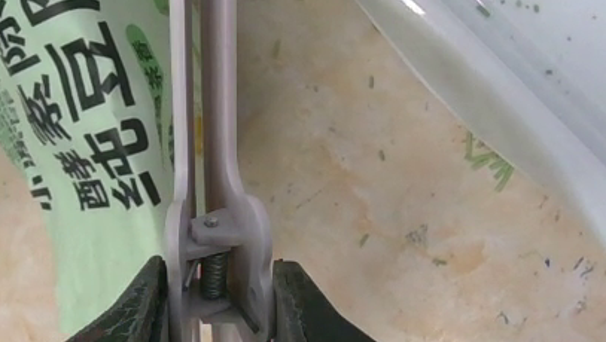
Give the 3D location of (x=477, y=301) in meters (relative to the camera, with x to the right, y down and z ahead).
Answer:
(0.085, 0.064, 0.325)

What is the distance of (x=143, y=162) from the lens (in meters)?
0.20

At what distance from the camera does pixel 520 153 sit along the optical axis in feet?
0.62

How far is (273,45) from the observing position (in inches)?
13.15

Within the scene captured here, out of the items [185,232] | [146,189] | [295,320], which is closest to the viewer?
[295,320]

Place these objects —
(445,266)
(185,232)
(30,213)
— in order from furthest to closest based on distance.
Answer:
(30,213) > (445,266) > (185,232)

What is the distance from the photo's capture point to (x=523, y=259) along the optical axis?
322mm

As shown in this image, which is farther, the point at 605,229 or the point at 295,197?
the point at 295,197

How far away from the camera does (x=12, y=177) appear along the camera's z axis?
13.88 inches

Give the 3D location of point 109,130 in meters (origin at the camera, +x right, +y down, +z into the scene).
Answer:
(-0.062, -0.013, 0.202)

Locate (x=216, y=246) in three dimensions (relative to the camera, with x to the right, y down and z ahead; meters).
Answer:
(-0.019, 0.016, 0.138)

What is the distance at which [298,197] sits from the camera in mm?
334

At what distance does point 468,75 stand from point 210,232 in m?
0.09

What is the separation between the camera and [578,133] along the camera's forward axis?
31.5cm

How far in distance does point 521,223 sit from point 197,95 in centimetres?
22.7

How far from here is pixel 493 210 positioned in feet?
1.06

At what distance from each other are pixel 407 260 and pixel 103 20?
0.643 feet

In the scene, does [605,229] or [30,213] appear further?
[30,213]

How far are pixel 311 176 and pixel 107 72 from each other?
0.503 feet

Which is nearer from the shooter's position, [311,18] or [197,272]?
[197,272]

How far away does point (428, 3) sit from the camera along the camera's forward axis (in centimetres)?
18.0

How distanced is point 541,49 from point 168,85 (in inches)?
7.40

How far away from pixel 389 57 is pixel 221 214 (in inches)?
8.18
